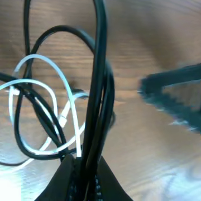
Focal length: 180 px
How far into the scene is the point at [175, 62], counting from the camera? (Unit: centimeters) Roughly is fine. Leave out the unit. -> 44
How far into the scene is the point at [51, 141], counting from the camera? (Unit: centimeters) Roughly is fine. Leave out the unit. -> 26
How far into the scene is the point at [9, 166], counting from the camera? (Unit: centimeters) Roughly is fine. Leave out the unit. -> 23
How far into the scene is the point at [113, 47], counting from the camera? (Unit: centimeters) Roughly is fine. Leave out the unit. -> 33
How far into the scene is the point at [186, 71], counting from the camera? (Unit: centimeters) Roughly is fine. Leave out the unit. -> 12
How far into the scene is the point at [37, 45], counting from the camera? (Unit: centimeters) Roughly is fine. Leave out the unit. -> 25
